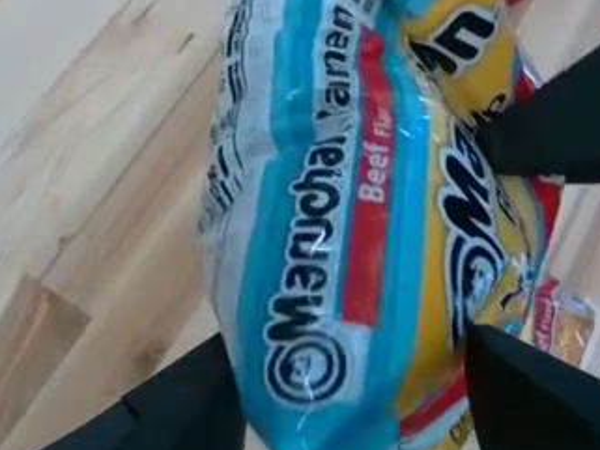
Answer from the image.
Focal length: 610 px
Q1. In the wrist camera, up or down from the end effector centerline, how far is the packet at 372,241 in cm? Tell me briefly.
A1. A correction of 2.3 centimetres up.

